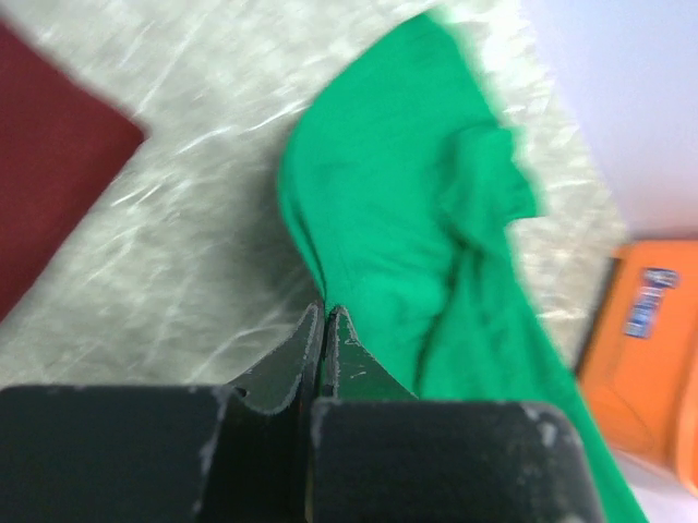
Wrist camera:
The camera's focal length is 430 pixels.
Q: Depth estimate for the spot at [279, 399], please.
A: I'd say 3 in.
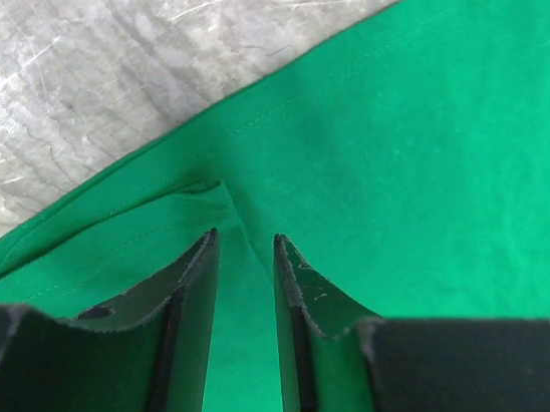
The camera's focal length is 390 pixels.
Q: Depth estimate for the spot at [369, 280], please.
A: I'd say 10 in.
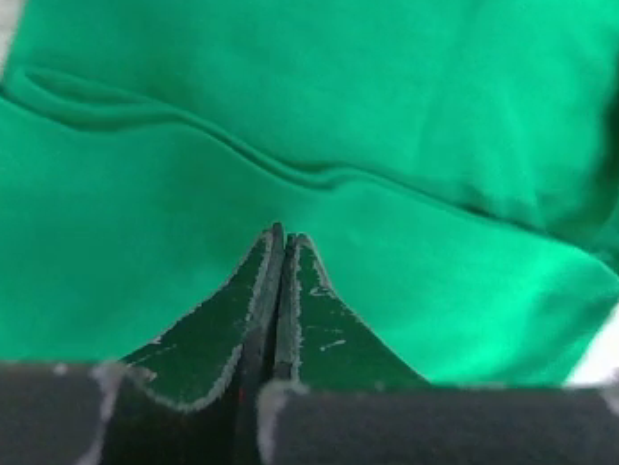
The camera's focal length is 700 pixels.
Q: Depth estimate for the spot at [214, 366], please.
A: I'd say 3 in.
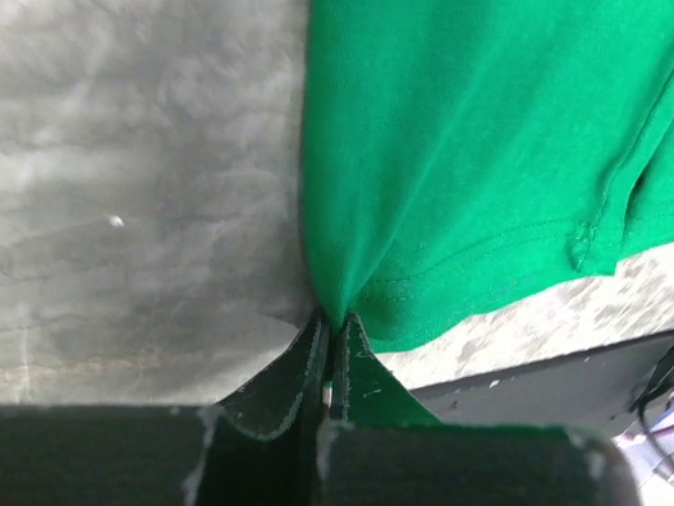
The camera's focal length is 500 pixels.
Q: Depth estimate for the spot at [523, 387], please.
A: I'd say 10 in.
